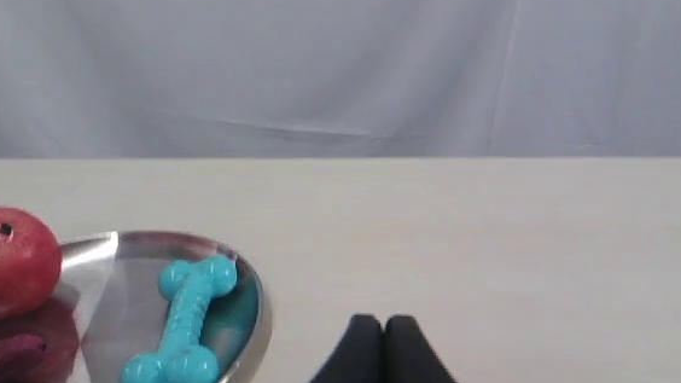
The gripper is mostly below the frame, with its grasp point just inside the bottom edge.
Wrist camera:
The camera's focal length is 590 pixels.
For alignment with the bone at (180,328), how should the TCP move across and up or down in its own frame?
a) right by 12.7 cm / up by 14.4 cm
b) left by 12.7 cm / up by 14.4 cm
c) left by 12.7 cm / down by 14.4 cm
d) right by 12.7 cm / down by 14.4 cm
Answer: c
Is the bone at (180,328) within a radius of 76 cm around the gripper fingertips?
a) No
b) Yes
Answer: b
